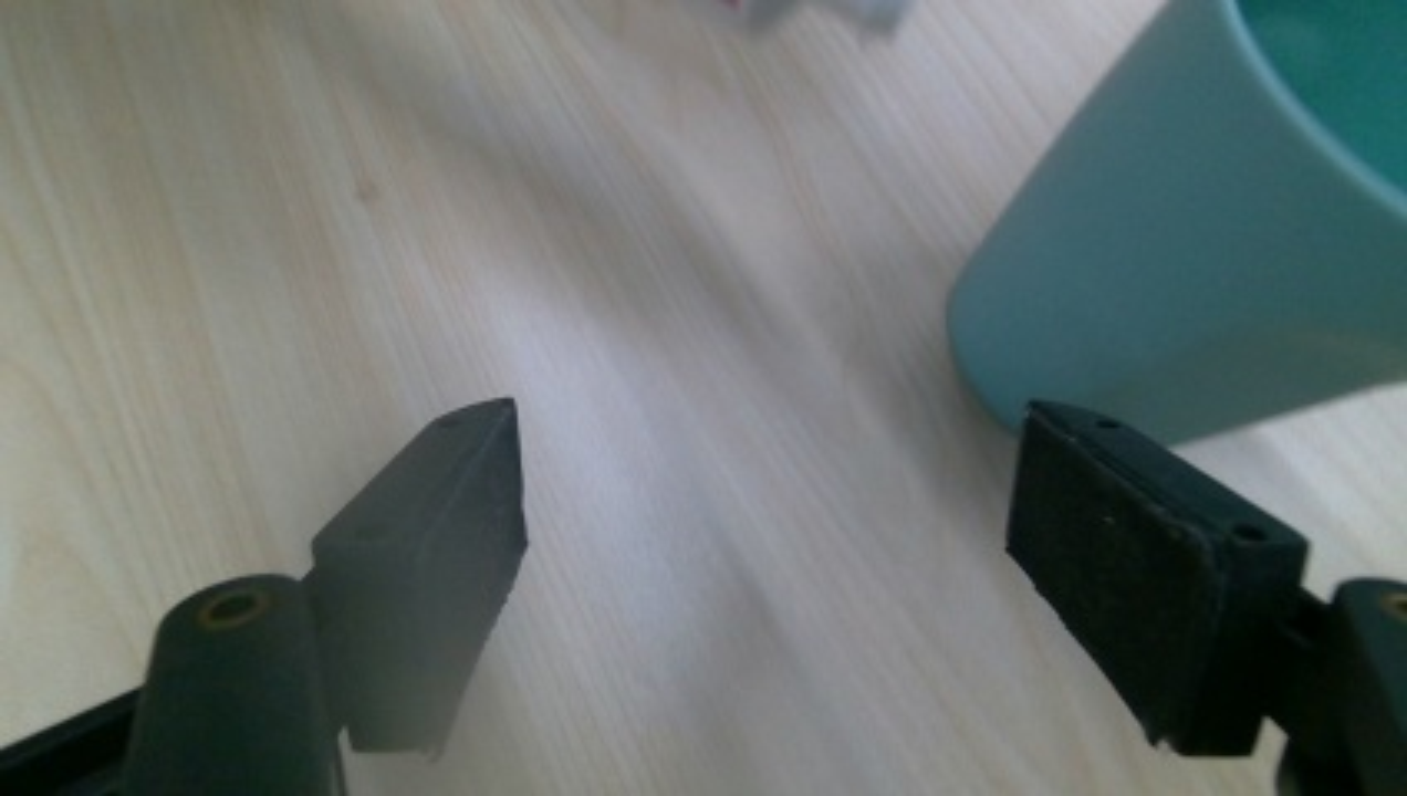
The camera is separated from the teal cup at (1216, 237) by 12.2 cm.
